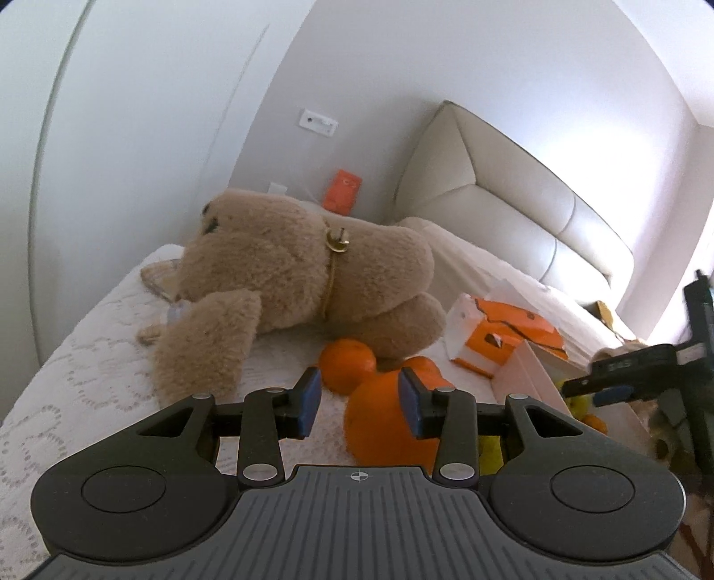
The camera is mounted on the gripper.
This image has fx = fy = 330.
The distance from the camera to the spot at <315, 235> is twenty-two centimetres.
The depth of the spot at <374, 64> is one hundred twenty-six centimetres.
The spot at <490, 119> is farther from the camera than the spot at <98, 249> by ninety centimetres.
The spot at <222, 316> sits eighteen centimetres from the camera.
